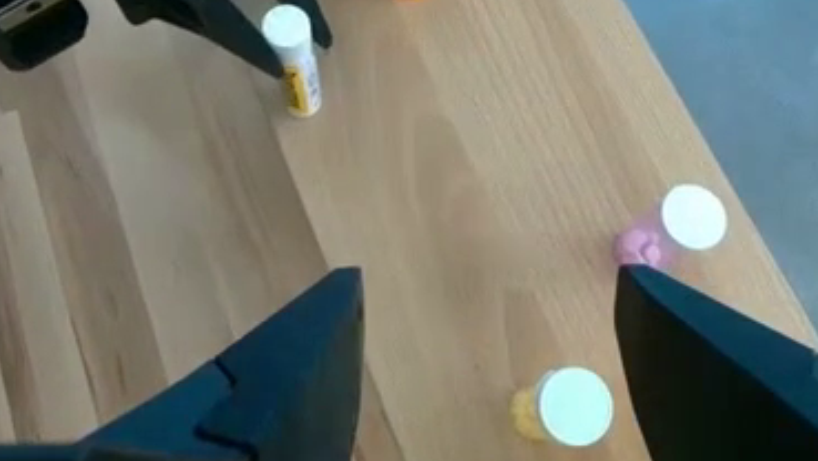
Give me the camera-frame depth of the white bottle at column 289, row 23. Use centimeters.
28.4
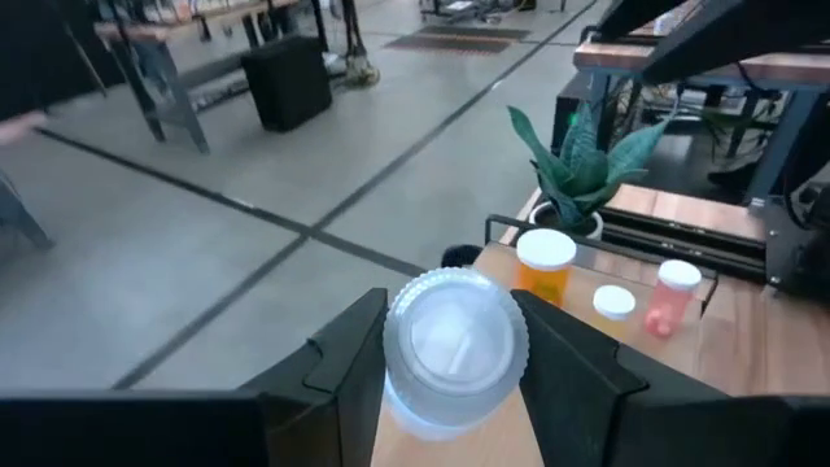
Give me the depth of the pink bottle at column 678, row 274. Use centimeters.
30.1
